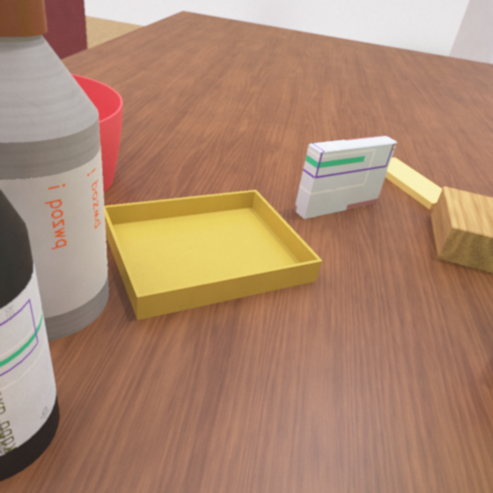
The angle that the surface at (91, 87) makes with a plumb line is 3°.
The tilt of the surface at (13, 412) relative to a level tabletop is 90°.
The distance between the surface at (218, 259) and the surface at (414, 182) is 22.1 centimetres.
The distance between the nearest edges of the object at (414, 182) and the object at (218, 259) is 15.1 centimetres.
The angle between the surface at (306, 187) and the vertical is 0°.
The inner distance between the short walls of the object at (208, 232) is 10.7 centimetres.
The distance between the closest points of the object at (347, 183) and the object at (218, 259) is 3.0 centimetres.
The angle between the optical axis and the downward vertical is 56°.
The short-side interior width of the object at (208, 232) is 8.6 centimetres.
